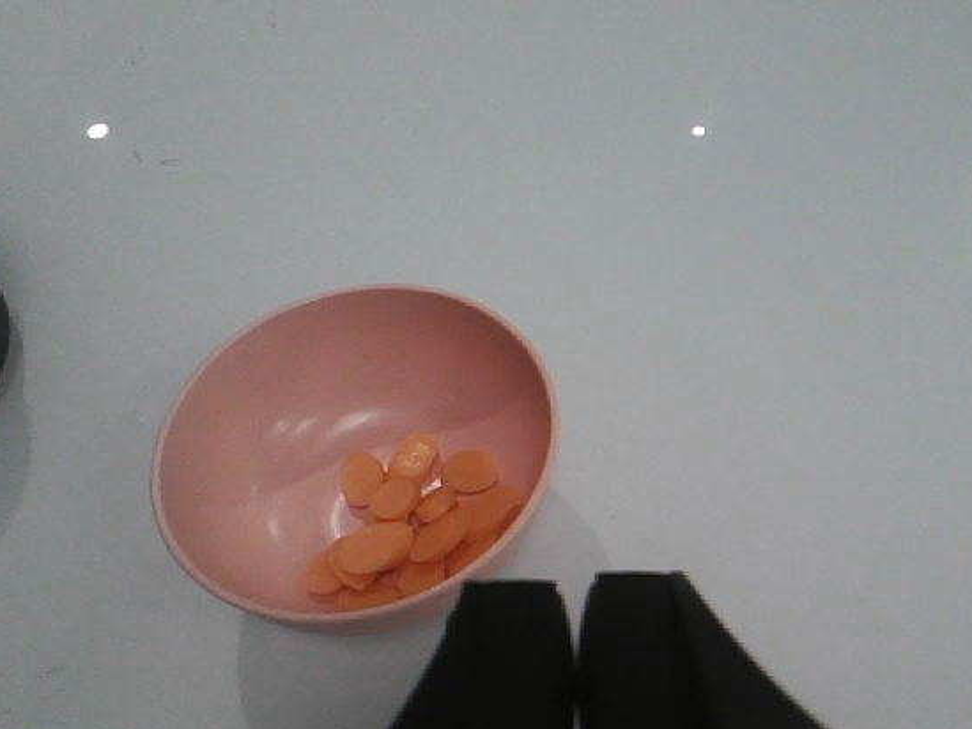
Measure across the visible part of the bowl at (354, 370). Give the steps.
Physical size ≈ 13.5 cm
Edge pixels: (157, 520), (554, 388)
Size in pixels = sqrt((554 - 157)^2 + (520 - 388)^2) = 418 px
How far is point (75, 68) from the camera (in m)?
0.540
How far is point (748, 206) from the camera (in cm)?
43.4
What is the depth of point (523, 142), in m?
0.473
